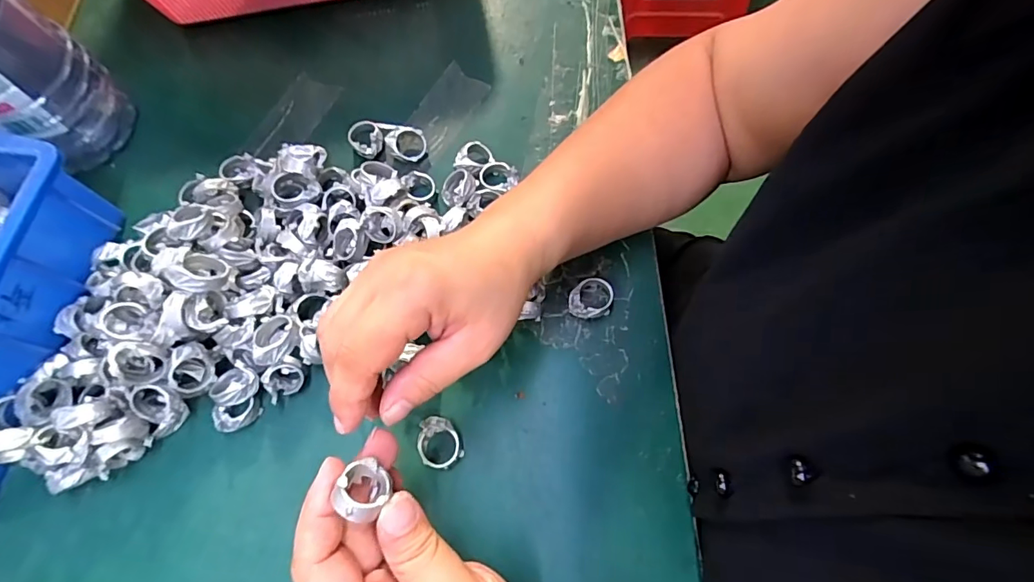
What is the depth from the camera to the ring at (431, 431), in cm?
29.1
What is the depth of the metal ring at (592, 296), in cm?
32.2
